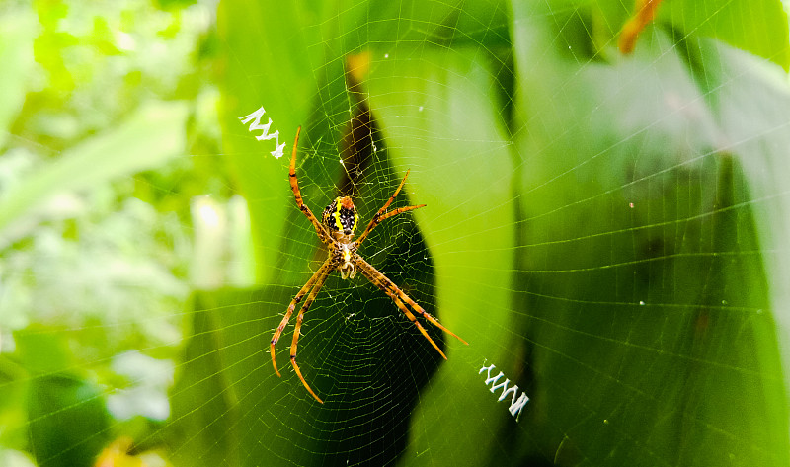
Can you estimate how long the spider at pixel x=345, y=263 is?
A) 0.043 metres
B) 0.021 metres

A

